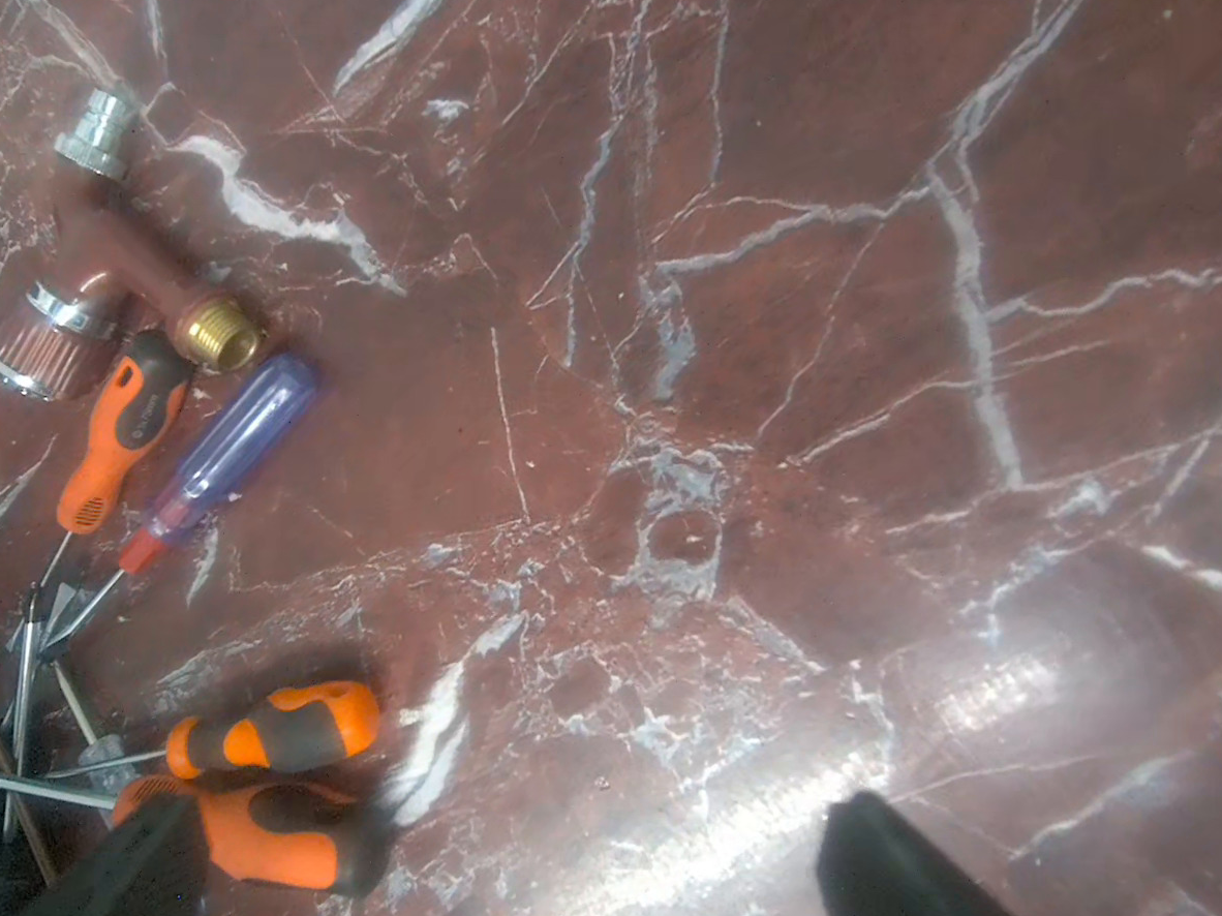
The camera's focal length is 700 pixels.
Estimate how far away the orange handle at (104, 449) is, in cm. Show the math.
True size: about 8.0 cm
Opposite edges: (58, 517), (173, 350)
Size in the image = sqrt((173 - 58)^2 + (517 - 350)^2) = 203 px
Depth = focal length * true size / size in the image = 700 * 8.0 / 203 = 27.6 cm
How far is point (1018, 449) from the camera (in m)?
0.184
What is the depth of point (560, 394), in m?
0.224
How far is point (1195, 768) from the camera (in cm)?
17.2
